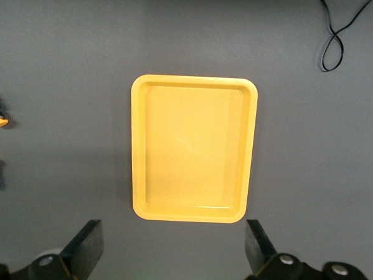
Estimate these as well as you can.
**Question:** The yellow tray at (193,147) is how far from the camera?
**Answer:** 56.1cm

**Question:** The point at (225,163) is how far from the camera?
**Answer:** 56.7cm

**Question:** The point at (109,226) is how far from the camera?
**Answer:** 61.3cm

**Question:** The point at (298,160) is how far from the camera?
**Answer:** 56.4cm

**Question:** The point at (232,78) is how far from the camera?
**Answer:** 50.5cm

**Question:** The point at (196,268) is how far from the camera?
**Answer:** 63.5cm

